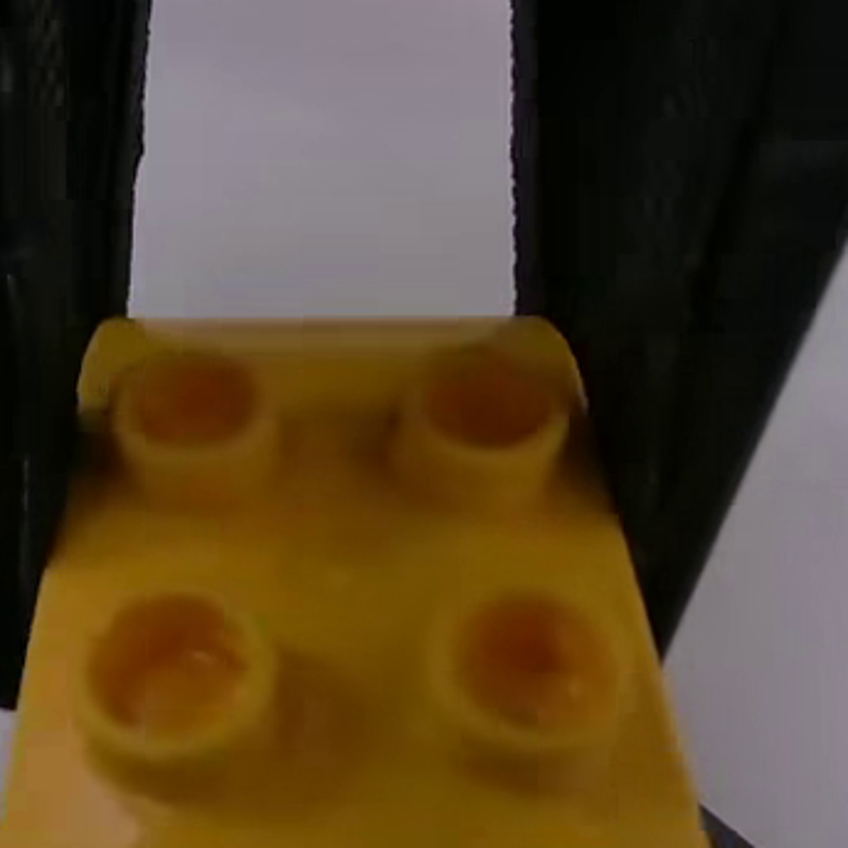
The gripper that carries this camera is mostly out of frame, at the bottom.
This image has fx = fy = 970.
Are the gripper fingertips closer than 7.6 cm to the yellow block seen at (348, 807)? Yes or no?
yes
